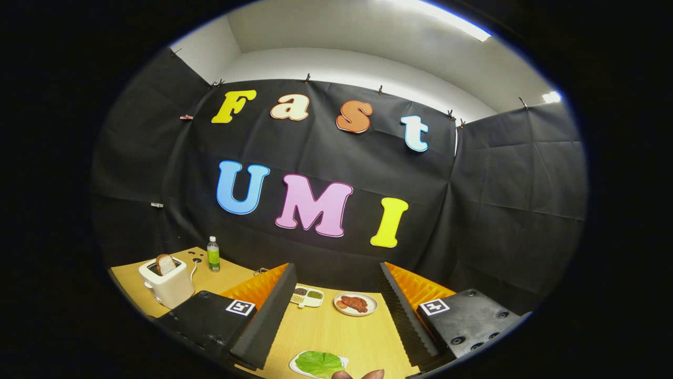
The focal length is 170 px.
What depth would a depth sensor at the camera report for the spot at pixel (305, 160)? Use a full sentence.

Judging by eye, the spot at pixel (305, 160) is 84.6 centimeters from the camera.

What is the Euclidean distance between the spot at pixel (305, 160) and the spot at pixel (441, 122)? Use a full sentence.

The spot at pixel (305, 160) and the spot at pixel (441, 122) sit about 92.2 centimeters from each other.

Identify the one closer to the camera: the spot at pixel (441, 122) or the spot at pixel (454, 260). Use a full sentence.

The spot at pixel (441, 122) and the spot at pixel (454, 260) differ in depth, and the closer of them is the spot at pixel (454, 260).

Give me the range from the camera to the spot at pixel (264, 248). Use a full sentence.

The spot at pixel (264, 248) appears at a camera distance of 81.3 centimeters.

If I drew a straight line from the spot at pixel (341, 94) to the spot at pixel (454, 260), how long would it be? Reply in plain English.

Straight-line distance, the spot at pixel (341, 94) to the spot at pixel (454, 260): 128.7 centimeters.

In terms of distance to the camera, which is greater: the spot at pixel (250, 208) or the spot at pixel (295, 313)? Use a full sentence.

Depth comparison of the spot at pixel (250, 208) and the spot at pixel (295, 313): the farther is the spot at pixel (250, 208).

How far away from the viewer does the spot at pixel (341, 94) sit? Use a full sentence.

In camera coordinates, the spot at pixel (341, 94) has a depth of 87.4 centimeters.

